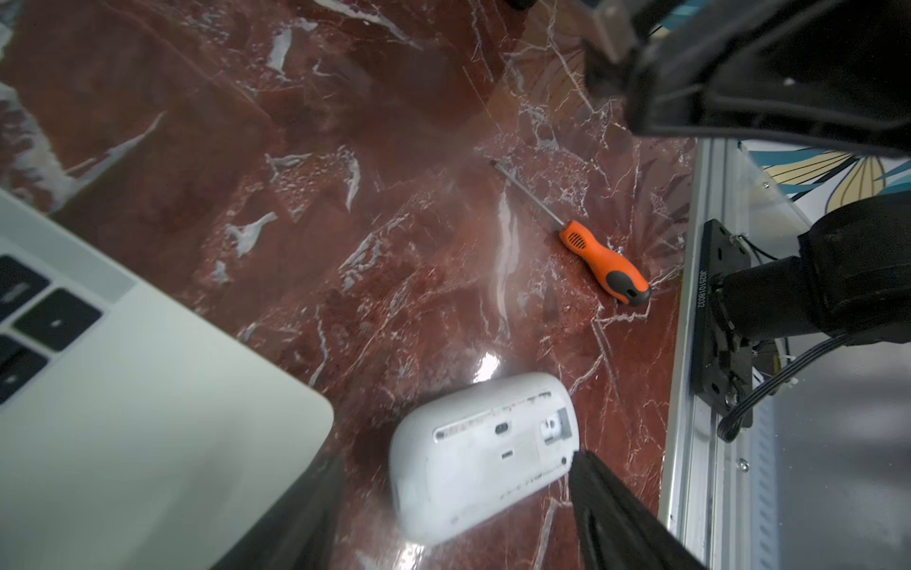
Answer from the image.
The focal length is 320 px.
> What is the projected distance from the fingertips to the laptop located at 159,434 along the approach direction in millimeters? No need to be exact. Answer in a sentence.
Along the gripper's pointing direction, the laptop located at 159,434 lies ahead of the fingertips by 20 mm.
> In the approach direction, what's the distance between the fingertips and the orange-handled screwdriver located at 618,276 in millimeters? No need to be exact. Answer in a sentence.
The approach-axis offset between the TCP and the orange-handled screwdriver located at 618,276 is 156 mm.
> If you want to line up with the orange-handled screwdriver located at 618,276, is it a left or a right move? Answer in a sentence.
Compared with the jaws, the orange-handled screwdriver located at 618,276 is off to the right.
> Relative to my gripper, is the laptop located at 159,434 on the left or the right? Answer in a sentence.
Relative to the gripper, the laptop located at 159,434 is on the left.
